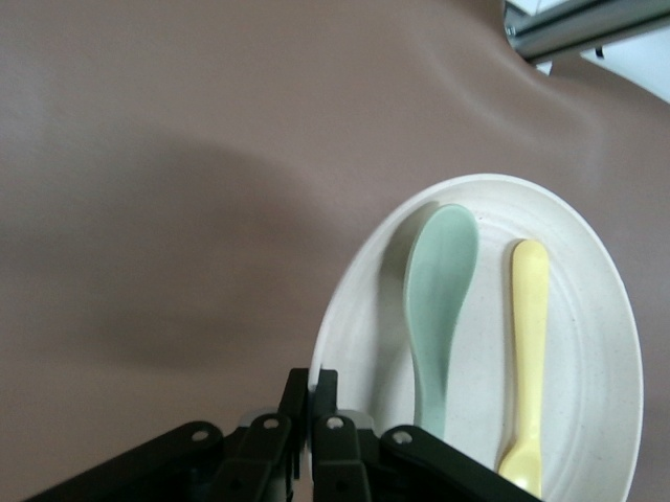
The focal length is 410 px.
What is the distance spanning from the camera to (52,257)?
1.081ft

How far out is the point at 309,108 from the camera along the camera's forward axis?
0.380 meters

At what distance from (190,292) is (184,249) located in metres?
0.040

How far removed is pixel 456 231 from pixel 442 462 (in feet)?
0.332

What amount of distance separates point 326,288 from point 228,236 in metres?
0.112

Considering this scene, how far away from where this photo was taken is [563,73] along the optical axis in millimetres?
475

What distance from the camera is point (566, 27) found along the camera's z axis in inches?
15.89

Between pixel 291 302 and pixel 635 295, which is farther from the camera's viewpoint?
pixel 635 295

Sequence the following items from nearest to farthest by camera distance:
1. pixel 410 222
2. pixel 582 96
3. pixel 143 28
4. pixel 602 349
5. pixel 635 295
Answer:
pixel 410 222 → pixel 602 349 → pixel 143 28 → pixel 582 96 → pixel 635 295

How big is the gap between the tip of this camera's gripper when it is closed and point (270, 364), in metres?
0.261

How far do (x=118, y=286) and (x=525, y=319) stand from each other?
0.321 meters

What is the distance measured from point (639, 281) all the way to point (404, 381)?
584 millimetres

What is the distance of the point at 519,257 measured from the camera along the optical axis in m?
0.201

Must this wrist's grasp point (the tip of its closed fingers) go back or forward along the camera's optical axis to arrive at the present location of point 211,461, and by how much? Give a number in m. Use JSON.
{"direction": "back", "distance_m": 0.057}

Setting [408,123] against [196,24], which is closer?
[196,24]

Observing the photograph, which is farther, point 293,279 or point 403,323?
point 293,279

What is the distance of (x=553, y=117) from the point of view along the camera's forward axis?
1.581 feet

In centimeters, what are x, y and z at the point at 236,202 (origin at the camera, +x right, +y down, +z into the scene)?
(-9.4, -4.9, 37.2)

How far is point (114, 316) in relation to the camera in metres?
0.354

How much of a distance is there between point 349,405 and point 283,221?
0.251 m

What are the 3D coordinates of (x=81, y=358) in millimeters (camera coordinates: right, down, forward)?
(-224, 90, 351)

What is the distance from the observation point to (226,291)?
38.5cm

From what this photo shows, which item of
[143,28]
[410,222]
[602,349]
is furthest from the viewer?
[143,28]

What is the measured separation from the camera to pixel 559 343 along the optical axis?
218mm

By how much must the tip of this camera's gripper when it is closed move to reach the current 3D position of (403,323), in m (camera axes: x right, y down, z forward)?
(0.039, -0.032, 0.017)

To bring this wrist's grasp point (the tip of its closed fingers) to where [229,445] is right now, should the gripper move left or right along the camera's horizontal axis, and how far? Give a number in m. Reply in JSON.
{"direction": "left", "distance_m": 0.020}

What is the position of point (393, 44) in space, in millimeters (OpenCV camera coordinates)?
(54, -208, 397)
